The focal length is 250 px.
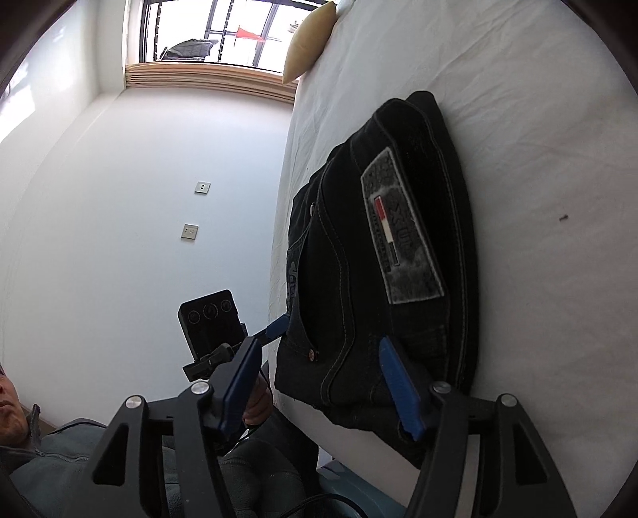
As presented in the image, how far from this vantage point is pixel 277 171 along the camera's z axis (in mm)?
1695

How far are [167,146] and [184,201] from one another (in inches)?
22.86

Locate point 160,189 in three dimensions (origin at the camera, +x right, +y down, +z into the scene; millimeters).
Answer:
(-1029, -553, 1286)

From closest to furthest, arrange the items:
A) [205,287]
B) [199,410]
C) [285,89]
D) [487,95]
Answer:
1. [199,410]
2. [487,95]
3. [205,287]
4. [285,89]

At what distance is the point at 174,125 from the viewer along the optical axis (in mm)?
1485

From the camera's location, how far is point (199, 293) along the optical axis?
3.972 ft

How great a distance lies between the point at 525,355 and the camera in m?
0.07

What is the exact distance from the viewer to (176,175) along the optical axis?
136.2 cm

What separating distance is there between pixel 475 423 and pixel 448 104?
0.623ft

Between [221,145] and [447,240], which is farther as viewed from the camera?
[221,145]

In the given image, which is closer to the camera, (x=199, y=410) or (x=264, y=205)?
(x=199, y=410)

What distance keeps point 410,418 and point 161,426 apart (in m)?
0.09

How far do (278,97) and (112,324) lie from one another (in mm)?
2346

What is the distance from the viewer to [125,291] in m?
1.03

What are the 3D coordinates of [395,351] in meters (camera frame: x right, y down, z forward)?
(0.035, 0.035, 0.106)

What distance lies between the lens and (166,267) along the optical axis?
1173 mm

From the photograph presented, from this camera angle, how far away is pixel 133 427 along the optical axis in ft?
0.16

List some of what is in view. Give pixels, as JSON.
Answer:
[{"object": "window", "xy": [207, 36]}]
